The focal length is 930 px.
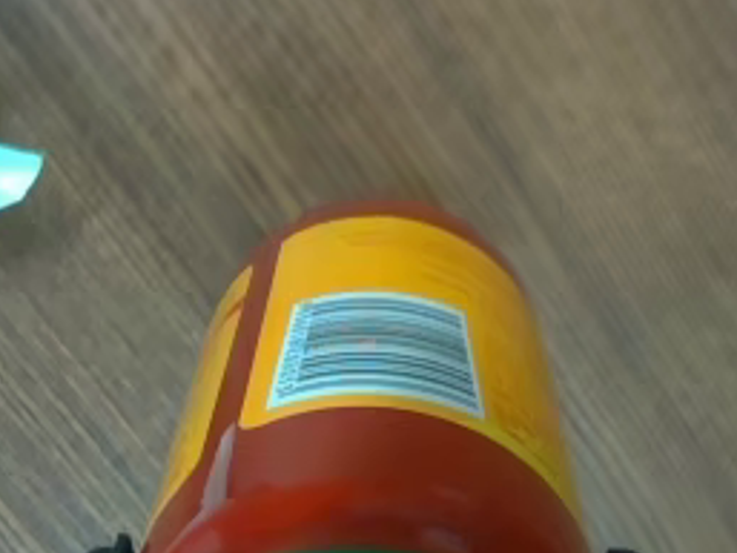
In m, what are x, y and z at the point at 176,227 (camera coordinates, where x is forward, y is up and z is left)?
(0.202, 0.011, 0.042)

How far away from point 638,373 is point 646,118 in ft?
0.205

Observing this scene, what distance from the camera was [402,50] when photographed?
7.99 inches

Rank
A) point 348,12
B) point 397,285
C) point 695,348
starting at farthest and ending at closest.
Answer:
1. point 695,348
2. point 348,12
3. point 397,285

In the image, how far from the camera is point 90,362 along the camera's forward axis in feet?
0.672

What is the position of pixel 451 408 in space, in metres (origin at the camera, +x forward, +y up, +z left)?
(0.088, -0.012, -0.008)

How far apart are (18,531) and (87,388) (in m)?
0.037

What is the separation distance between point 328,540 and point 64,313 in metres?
0.144

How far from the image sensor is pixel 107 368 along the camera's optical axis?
0.675 ft

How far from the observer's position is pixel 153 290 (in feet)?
0.669

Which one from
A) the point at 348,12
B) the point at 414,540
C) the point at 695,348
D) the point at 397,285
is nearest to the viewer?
the point at 414,540

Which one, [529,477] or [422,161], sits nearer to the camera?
[529,477]

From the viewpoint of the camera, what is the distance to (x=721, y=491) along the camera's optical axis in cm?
24.2

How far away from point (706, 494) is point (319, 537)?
0.195 metres

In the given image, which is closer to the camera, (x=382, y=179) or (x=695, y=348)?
(x=382, y=179)

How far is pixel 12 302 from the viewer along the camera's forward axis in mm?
199

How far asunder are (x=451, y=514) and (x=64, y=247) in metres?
0.144

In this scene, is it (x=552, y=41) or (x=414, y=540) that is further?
(x=552, y=41)

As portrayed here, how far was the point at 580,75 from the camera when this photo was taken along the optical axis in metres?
0.212

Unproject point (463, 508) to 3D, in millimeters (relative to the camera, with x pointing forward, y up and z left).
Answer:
(77, -19, -8)

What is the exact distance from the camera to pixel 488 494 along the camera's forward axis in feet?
0.264

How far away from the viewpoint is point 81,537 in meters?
0.213
